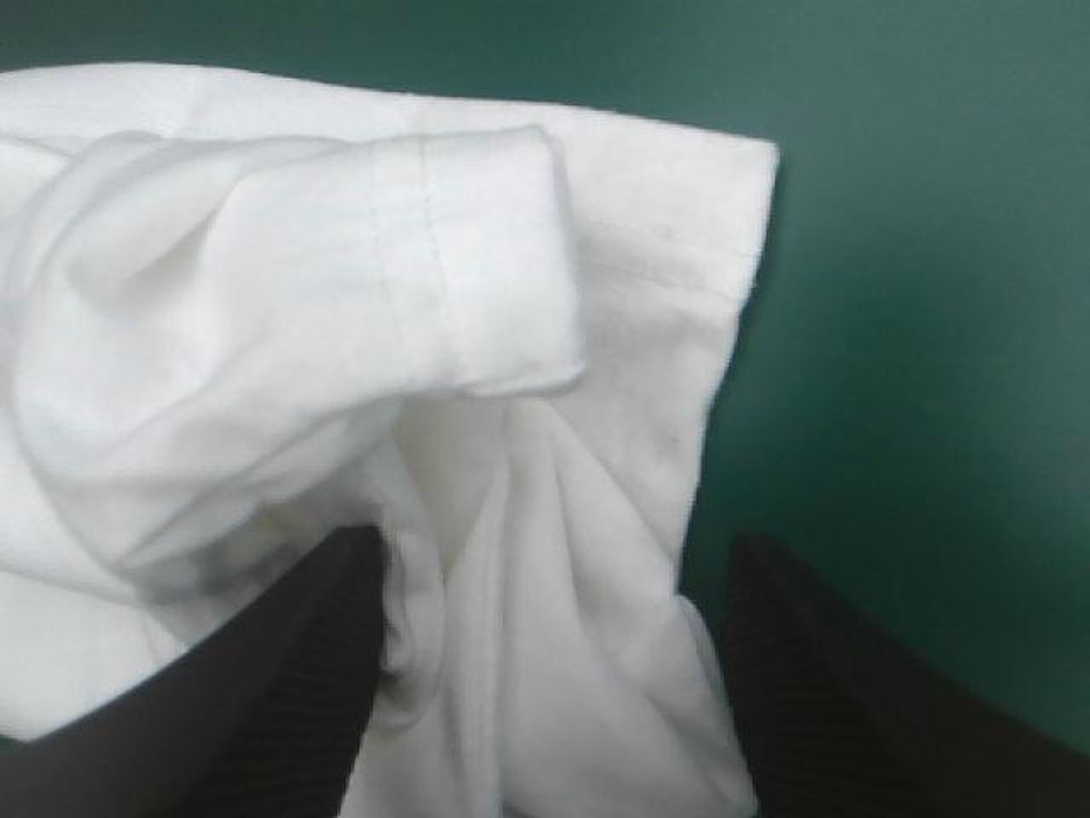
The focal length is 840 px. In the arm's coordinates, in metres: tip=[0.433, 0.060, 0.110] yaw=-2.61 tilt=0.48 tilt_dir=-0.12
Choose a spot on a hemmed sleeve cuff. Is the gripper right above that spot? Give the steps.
Hemmed sleeve cuff: at (479, 256)
Spot straight below the gripper: (572, 573)
Offset right in the image ≈ -0.001 m
Offset up in the image ≈ 0.047 m
Image right, in the arm's axes = (cos(yaw), sin(yaw)) = (cos(-2.61), sin(-2.61)) = (-0.862, -0.507)
Image up, in the arm's axes = (-sin(yaw), cos(yaw)) = (0.507, -0.862)
Move = offset right · image right + offset up · image up = -0.001 · (-0.862, -0.507) + 0.047 · (0.507, -0.862) = (0.025, -0.040) m
New position = tip + move = (0.433, 0.060) + (0.025, -0.040) = (0.458, 0.020) m
Distance to move = √(0.025² + (-0.040)²) = 0.047 m
Lined up (within 0.02 m)? 0.047 ≥ 0.02, so no
